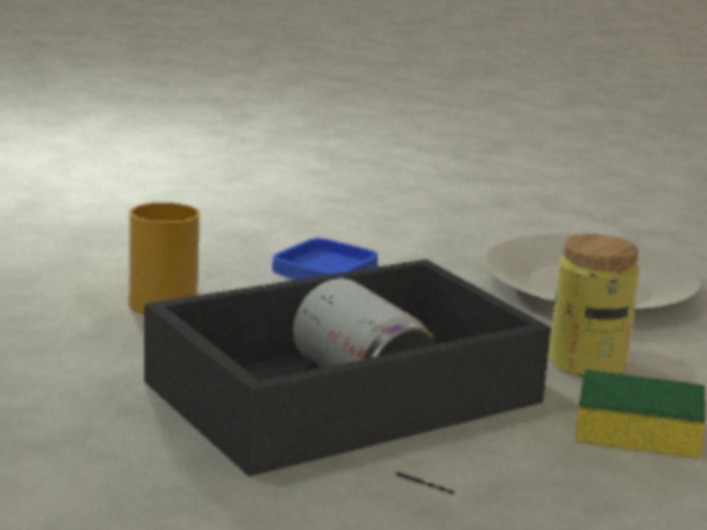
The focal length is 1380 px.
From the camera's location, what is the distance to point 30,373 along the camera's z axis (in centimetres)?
127.0

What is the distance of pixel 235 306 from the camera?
4.177ft

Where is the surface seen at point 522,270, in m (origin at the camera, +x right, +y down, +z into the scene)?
(0.194, 0.007, 1.575)

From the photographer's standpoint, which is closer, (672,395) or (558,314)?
(672,395)

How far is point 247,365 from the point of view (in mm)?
1299

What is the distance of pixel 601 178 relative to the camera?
200.0 centimetres

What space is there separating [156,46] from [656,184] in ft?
3.703

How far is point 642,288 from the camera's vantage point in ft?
5.081

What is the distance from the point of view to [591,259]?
1273mm

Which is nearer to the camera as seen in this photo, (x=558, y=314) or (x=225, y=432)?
(x=225, y=432)

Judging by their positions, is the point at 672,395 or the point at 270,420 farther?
the point at 672,395

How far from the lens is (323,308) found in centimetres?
125.2

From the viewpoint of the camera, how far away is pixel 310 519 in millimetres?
1047

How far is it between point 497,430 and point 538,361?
80mm

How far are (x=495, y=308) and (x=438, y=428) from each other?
5.65 inches

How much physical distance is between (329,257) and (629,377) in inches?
18.78

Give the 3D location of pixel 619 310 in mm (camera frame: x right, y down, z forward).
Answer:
(251, 43, 1288)
